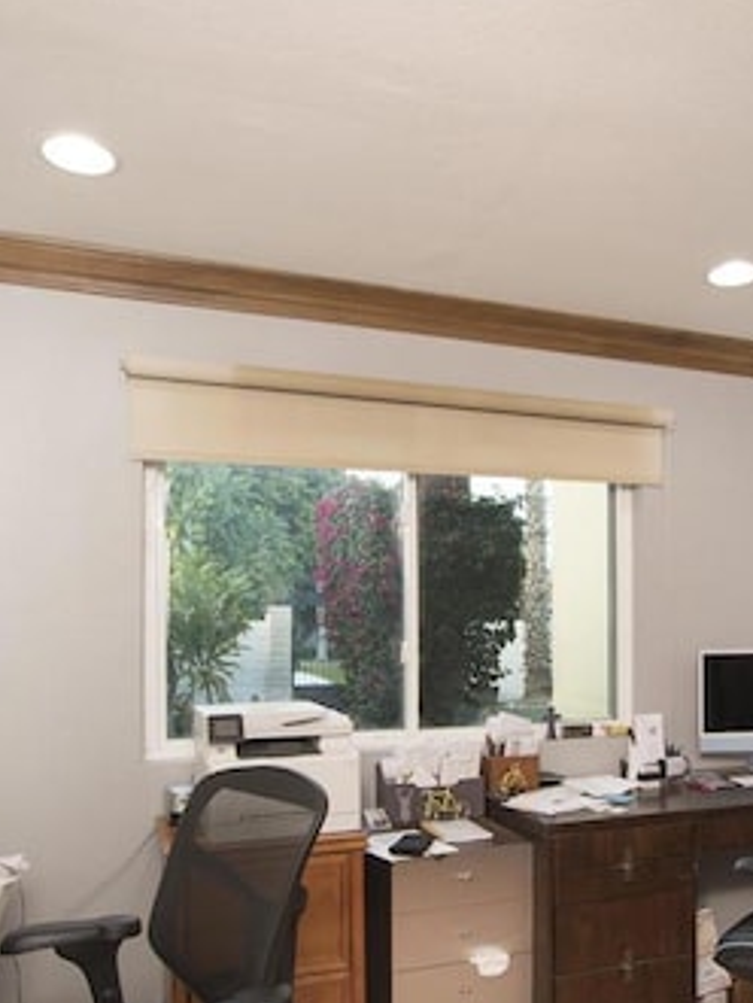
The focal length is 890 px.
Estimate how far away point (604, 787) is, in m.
3.148
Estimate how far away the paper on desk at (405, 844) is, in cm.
265.6
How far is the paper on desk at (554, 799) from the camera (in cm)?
294.7
